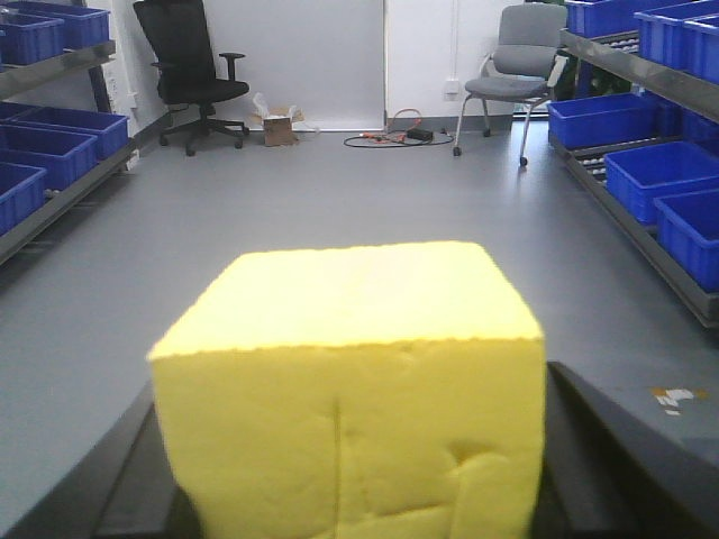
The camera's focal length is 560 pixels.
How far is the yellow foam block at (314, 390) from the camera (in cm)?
7.9
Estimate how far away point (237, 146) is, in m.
3.856
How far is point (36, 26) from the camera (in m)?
2.339
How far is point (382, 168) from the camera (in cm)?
333.0
